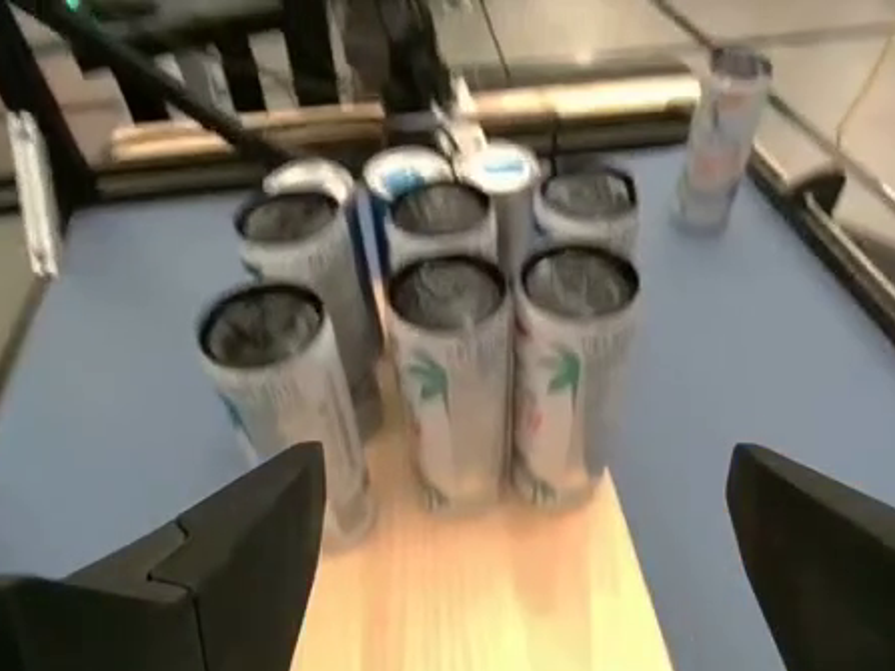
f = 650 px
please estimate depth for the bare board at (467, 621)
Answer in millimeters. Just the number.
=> 348
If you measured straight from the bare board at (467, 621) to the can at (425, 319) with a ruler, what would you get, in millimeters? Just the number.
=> 172
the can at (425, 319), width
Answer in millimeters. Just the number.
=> 51
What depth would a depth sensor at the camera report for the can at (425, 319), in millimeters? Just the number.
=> 281
